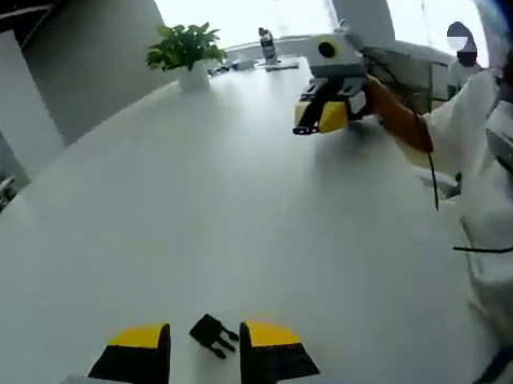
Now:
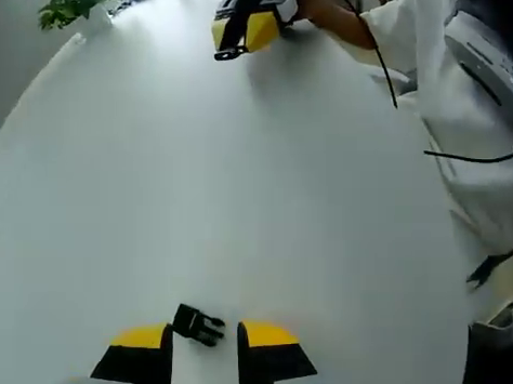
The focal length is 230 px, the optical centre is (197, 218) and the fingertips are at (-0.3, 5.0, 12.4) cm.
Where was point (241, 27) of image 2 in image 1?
[318, 111]
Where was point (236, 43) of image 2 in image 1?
[312, 124]
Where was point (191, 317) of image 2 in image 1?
[210, 327]
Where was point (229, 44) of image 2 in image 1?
[307, 123]
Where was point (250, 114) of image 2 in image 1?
[308, 185]
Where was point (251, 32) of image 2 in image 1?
[324, 116]
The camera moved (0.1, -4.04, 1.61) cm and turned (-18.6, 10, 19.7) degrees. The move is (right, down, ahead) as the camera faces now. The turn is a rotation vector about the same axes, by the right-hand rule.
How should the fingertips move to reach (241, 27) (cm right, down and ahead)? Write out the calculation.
Match in image 1: (318, 111)
Lens distortion: too large to triangulate
Depth ≈ 16.3 cm
Right of the camera ≈ 4.3 cm
Down from the camera ≈ -18.7 cm
From the fingertips = (right, down, depth) - fingertips = (4.3, -18.7, 16.3) - (-0.3, 5.0, 12.4) = (4.6, -23.7, 3.9) cm
Between the fingers? no
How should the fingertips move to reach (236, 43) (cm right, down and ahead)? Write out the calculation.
Match in image 1: (312, 124)
Lens distortion: too large to triangulate
Depth ≈ 16.2 cm
Right of the camera ≈ 3.5 cm
Down from the camera ≈ -15.9 cm
From the fingertips = (right, down, depth) - fingertips = (3.5, -15.9, 16.2) - (-0.3, 5.0, 12.4) = (3.8, -20.9, 3.8) cm
Between the fingers? no
